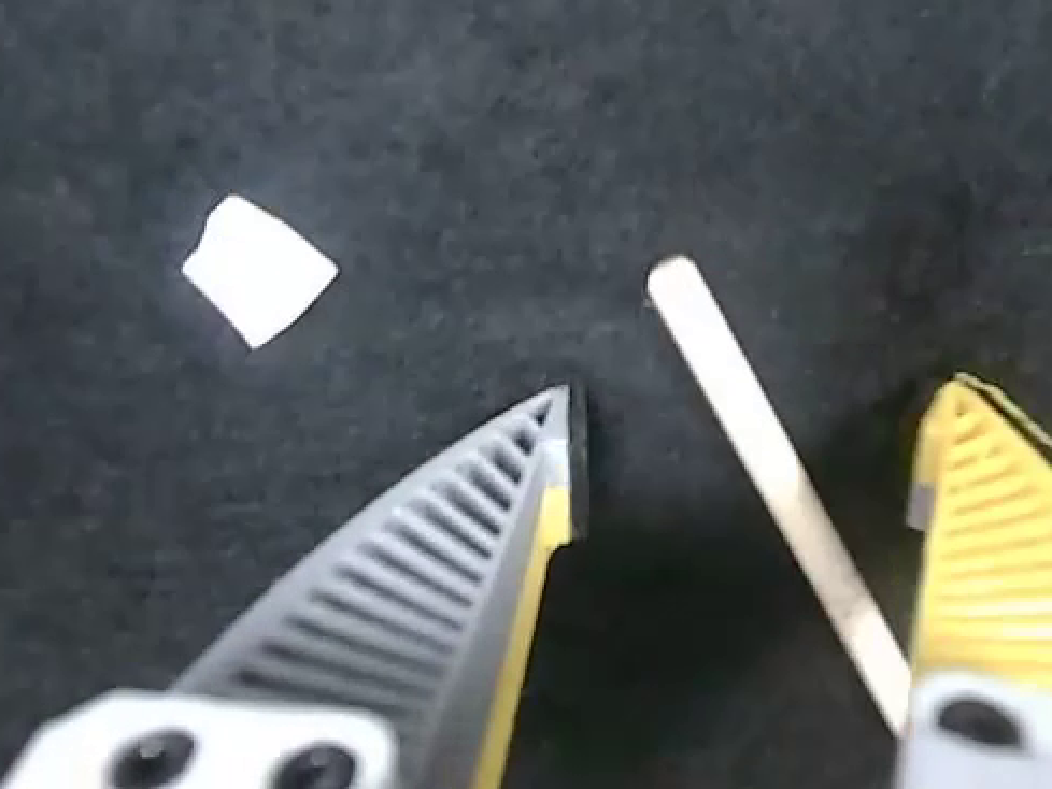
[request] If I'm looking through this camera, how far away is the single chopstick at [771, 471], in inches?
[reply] 4.8in
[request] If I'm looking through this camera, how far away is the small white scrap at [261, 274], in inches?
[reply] 4.4in
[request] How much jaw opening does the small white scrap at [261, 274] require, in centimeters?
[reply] 1.5cm
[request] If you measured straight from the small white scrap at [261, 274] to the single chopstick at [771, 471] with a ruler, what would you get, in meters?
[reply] 0.065m
